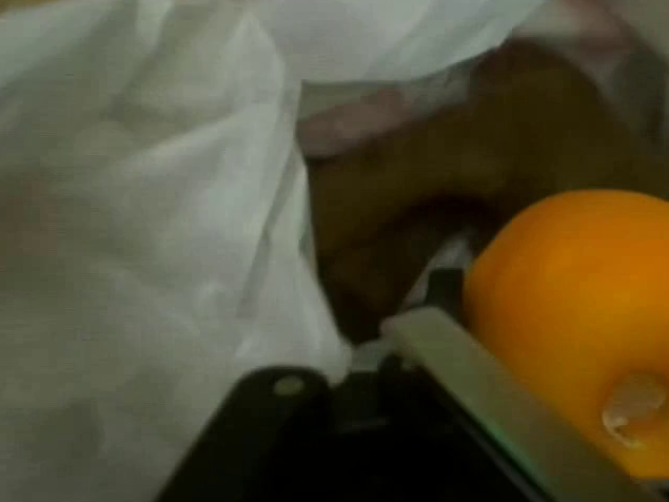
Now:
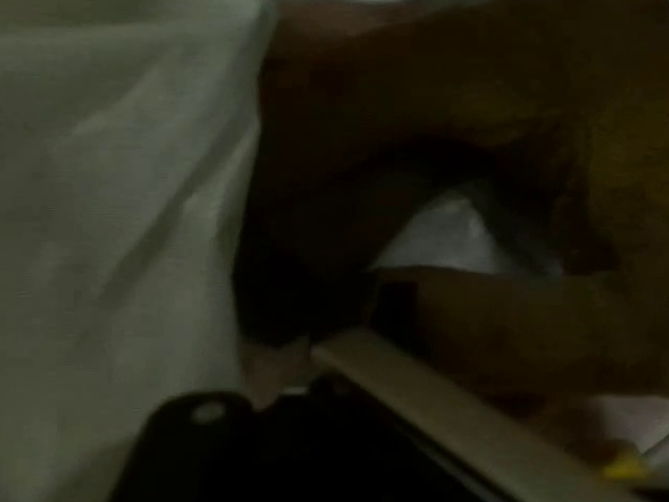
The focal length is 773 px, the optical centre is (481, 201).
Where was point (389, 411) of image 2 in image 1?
on the gripper
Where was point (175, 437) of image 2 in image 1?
on the gripper
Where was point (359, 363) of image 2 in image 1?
on the gripper
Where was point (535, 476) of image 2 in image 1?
on the gripper
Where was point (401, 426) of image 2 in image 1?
on the gripper
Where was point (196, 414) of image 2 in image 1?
on the gripper
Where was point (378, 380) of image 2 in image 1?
on the gripper
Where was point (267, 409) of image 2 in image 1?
on the gripper
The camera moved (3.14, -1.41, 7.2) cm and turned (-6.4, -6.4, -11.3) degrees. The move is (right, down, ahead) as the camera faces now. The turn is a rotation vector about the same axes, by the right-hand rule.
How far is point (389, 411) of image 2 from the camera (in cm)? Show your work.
In image 1: it moves with the camera, so can't triangulate
Depth ≈ 10.3 cm
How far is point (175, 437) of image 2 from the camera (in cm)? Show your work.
In image 1: it moves with the camera, so can't triangulate
Depth ≈ 9.7 cm
